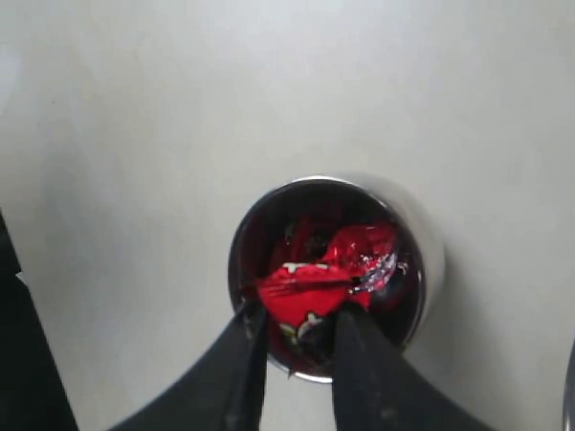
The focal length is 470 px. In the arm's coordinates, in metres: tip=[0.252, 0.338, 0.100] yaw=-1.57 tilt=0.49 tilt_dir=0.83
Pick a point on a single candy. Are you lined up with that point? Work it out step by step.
Single candy: pixel (306, 286)
Spot straight below the gripper: (303, 334)
Gap right in the image: about 0.001 m
Gap up in the image: about 0.012 m
Image right, in the arm's axes = (cos(yaw), sin(yaw)) = (cos(-1.57), sin(-1.57)) = (0.001, -1.000)
Image up, in the arm's axes = (-sin(yaw), cos(yaw)) = (1.000, 0.001)
Move = gap right * image right + gap up * image up = 0.001 * (0.001, -1.000) + 0.012 * (1.000, 0.001) = (0.012, -0.001) m
New position = tip + move = (0.252, 0.338) + (0.012, -0.001) = (0.264, 0.337) m
Distance to move = sqrt(0.012^2 + (-0.001)^2) = 0.012 m
Lined up (within 0.02 m)? 0.012 < 0.02, so yes
